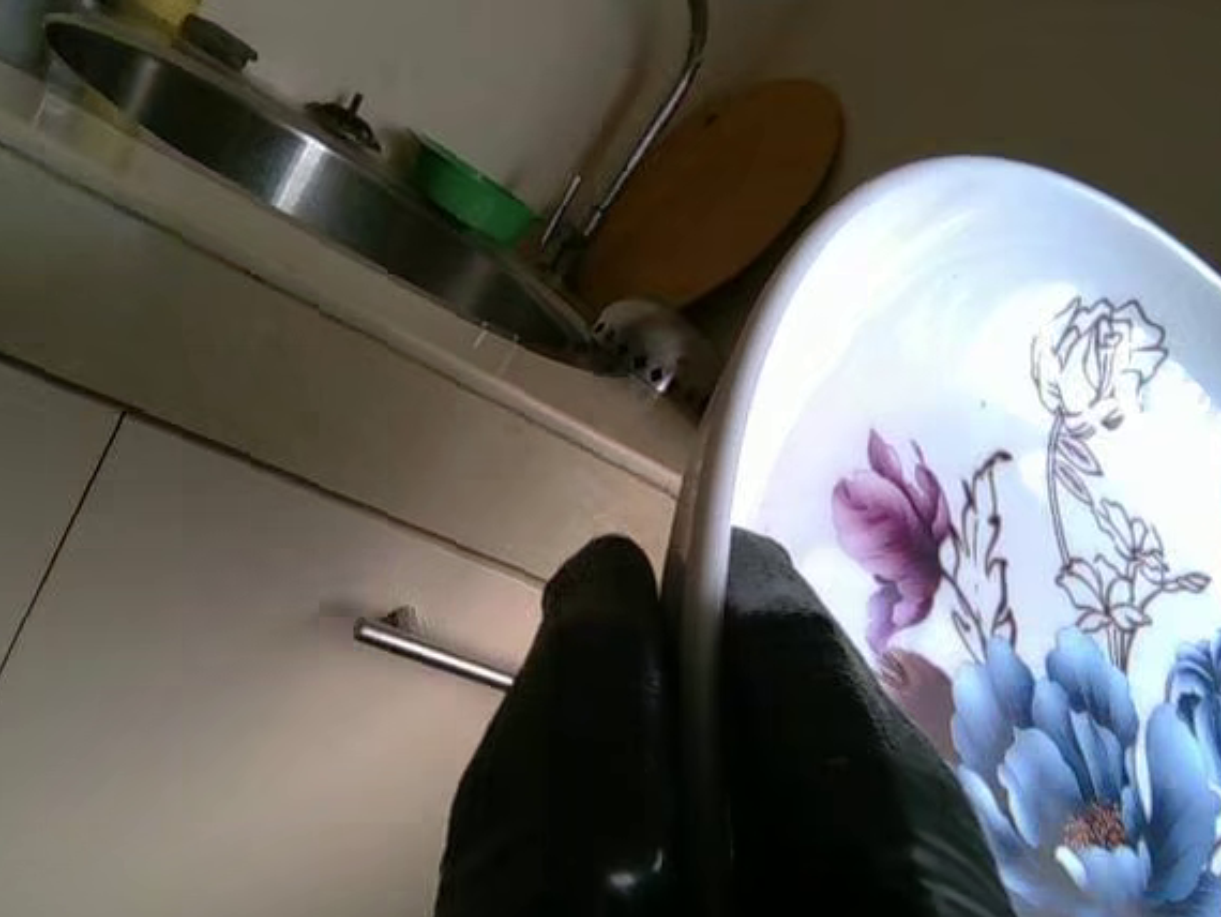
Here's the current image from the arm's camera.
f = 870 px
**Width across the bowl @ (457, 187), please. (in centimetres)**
4.6 cm

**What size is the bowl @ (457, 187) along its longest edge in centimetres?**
12.2 cm

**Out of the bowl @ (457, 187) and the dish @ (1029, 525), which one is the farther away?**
The bowl

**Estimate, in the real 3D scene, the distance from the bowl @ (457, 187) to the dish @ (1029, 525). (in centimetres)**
72.8 cm

